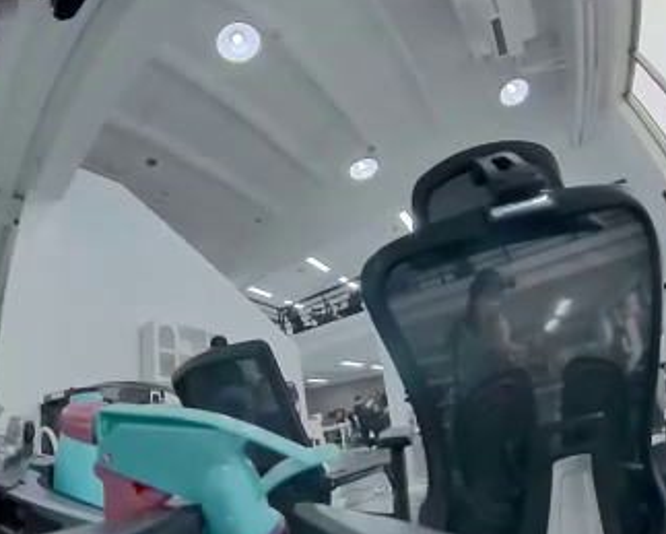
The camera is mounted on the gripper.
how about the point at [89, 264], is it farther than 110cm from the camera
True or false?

true

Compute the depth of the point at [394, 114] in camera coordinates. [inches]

200in

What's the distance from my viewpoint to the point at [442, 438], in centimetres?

47cm

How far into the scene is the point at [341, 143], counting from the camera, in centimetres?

528cm

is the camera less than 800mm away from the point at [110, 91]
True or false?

false

